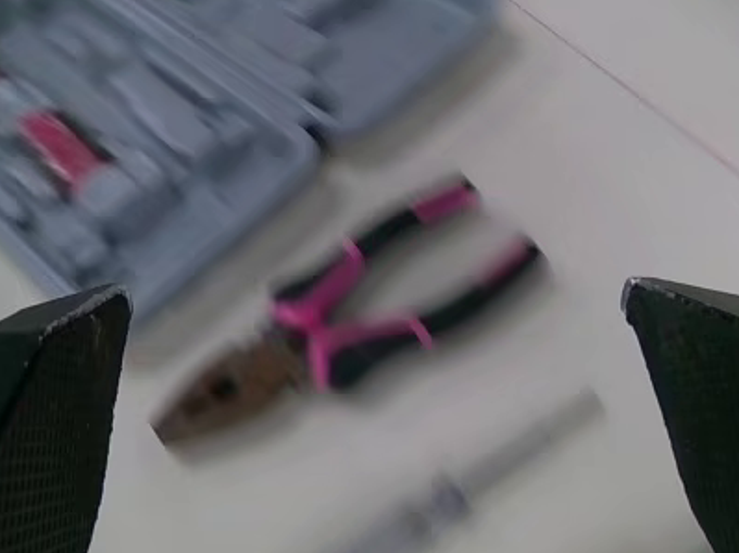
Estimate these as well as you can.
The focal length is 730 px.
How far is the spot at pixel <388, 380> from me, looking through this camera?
26.0 cm

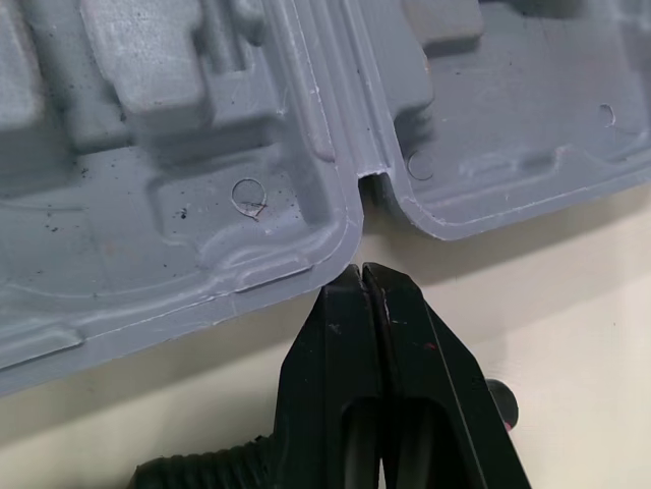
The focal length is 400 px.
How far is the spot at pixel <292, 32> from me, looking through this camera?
8.6 cm

